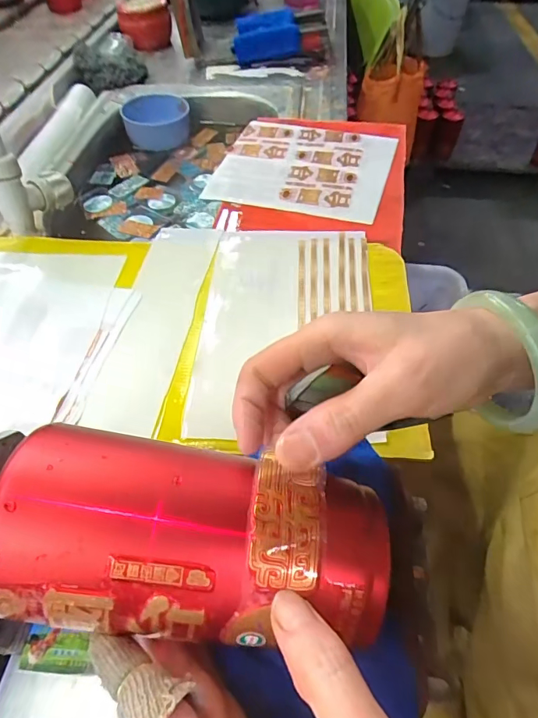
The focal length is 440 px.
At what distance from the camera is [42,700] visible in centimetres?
24.4

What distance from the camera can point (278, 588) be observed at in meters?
0.174

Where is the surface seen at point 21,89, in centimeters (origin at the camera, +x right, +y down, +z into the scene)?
(-40.6, -44.2, 71.4)

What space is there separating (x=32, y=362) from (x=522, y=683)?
439 millimetres

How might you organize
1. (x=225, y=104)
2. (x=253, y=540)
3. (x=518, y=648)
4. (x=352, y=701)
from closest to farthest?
(x=352, y=701), (x=253, y=540), (x=518, y=648), (x=225, y=104)

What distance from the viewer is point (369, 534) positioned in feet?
0.667

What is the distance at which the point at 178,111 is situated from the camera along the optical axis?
73.2 centimetres

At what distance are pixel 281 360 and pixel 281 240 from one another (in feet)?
0.949

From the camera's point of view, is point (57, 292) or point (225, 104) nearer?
point (57, 292)

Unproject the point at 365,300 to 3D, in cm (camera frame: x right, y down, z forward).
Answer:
(9.2, -5.6, 41.7)

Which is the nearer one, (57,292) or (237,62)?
(57,292)

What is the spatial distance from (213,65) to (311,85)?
0.211 m

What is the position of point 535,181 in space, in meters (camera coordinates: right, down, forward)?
(1.171, -0.780, 1.915)

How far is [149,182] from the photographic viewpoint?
66.9cm

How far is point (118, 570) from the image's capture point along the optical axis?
6.63 inches

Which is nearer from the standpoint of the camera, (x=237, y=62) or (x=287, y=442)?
(x=287, y=442)

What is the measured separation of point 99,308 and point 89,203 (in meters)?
0.290

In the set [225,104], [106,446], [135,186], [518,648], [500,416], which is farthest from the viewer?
[225,104]

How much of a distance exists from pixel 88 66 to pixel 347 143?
0.489 metres

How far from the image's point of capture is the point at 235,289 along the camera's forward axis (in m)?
0.435

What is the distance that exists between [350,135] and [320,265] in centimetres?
29.4

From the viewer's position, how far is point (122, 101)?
2.478 ft

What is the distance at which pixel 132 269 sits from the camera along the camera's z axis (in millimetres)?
453
